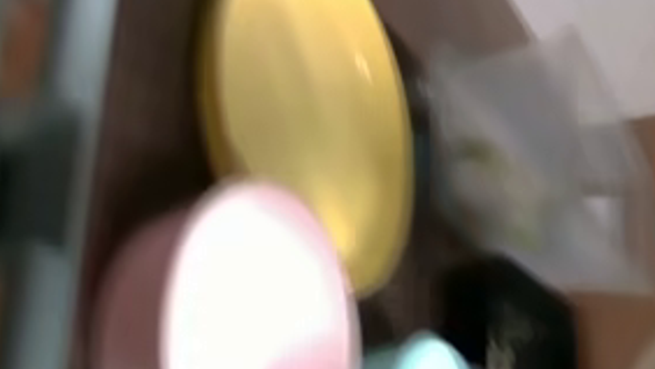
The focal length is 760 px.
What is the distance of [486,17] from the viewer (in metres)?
0.729

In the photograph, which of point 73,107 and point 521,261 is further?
point 521,261

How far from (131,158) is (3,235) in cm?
15.0

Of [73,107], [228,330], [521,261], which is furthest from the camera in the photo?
[521,261]

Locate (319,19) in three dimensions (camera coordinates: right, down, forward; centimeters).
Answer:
(-0.5, -9.1, 42.2)

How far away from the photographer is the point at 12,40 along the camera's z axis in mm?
165

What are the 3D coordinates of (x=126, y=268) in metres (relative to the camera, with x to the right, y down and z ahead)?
(-0.073, 0.030, 0.268)

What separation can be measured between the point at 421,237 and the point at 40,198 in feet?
1.308

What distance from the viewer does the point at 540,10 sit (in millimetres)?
839

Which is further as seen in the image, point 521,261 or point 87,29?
point 521,261

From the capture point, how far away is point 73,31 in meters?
0.149

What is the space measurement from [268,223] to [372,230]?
0.136 meters

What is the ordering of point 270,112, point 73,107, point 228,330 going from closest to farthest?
point 73,107, point 228,330, point 270,112

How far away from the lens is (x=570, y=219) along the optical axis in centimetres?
71.8

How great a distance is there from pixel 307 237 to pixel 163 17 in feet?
0.365

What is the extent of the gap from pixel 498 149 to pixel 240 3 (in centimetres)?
30.4

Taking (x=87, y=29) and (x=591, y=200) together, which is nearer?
(x=87, y=29)

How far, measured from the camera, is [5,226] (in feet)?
0.473

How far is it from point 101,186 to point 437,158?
33.0cm

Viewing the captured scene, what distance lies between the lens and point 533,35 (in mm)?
870

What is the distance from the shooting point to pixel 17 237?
0.142 m

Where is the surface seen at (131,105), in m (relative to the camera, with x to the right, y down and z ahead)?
(-0.078, -0.031, 0.295)

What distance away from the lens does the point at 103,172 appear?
0.905ft
